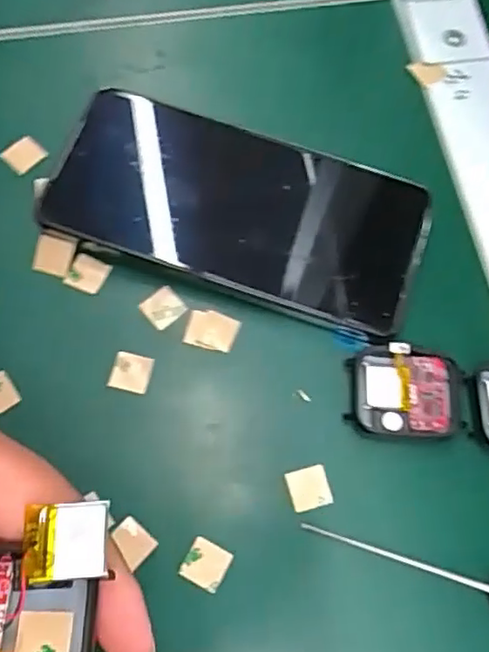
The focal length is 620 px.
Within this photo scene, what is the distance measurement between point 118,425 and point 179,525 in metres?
0.046

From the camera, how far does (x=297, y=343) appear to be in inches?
10.36

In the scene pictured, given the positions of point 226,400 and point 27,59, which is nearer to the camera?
point 226,400

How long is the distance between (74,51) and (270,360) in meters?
0.185

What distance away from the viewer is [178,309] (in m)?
0.269

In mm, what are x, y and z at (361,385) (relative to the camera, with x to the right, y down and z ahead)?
(48, 24, 253)

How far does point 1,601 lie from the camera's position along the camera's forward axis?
167mm

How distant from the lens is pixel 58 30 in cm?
31.5

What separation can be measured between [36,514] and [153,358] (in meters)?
0.103

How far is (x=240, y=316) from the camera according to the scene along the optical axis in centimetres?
26.8

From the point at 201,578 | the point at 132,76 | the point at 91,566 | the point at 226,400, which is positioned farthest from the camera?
the point at 132,76

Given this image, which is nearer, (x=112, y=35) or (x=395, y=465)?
(x=395, y=465)

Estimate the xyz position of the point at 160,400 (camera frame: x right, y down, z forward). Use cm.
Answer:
(-3.4, 3.0, 25.5)

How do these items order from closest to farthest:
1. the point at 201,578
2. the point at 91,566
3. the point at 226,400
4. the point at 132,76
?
the point at 91,566 < the point at 201,578 < the point at 226,400 < the point at 132,76

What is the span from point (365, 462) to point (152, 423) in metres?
0.087

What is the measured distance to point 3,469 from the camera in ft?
0.570

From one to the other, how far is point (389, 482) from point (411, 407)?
0.103 ft

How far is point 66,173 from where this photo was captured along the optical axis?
0.276 m

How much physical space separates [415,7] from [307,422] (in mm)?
231

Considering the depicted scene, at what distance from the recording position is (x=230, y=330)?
0.265 metres

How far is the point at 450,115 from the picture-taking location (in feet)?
1.041

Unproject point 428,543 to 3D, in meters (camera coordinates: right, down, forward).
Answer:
(0.071, 0.083, 0.236)

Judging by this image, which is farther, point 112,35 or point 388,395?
point 112,35
